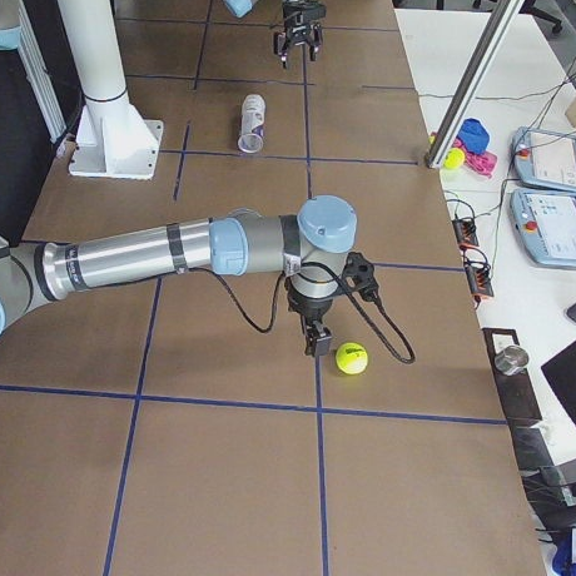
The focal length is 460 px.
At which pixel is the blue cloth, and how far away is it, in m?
(473, 135), 1.648 m
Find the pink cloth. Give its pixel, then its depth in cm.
(486, 162), 157.9 cm
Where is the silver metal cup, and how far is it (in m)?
(512, 360), 1.082 m
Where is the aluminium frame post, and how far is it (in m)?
(472, 87), 1.200 m
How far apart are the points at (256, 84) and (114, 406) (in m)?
1.239
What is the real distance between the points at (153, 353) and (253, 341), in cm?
23.8
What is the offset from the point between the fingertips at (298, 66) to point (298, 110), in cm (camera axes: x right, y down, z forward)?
3.7, 5.0, 23.5
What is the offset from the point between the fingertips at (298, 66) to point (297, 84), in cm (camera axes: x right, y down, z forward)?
4.6, -7.6, 32.2
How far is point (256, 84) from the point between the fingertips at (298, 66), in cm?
34.0
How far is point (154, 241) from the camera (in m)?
0.724
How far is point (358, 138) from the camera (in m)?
1.521
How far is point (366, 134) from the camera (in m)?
1.530
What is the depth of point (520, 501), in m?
0.902
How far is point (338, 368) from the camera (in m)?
1.058
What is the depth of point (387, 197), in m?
1.372
